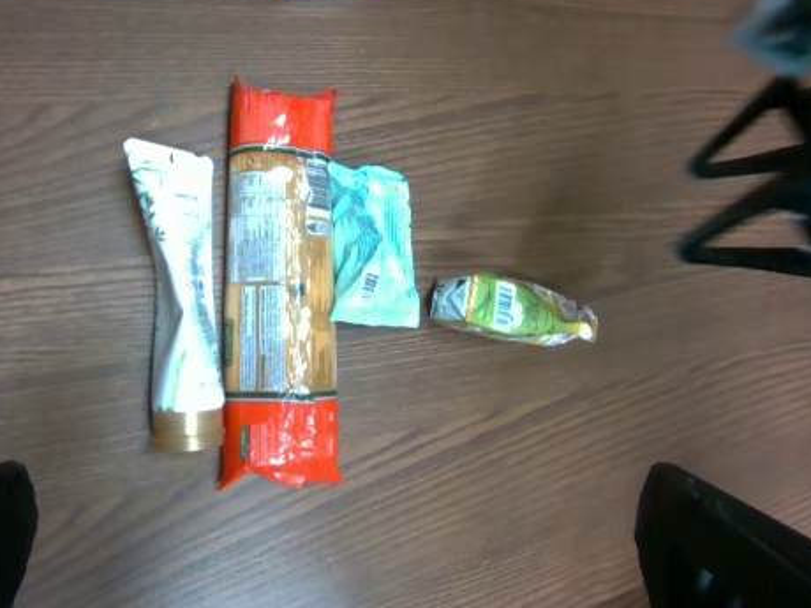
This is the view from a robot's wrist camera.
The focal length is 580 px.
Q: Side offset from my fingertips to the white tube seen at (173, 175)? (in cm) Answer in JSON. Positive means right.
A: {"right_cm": -10.6}
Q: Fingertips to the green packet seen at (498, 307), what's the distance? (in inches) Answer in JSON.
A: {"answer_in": 14.8}
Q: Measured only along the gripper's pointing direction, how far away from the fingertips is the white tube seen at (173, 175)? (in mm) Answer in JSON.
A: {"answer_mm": 323}
